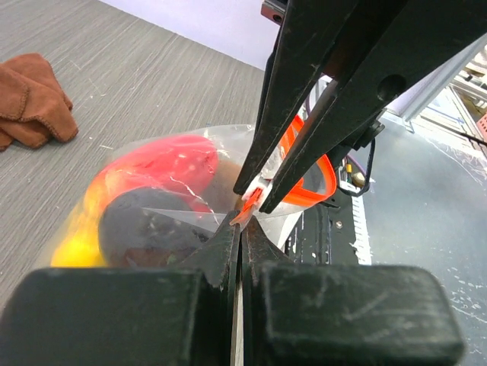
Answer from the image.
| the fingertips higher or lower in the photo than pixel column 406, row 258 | higher |
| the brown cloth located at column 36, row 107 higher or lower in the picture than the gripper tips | higher |
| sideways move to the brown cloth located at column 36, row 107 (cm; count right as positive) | -24.6 |
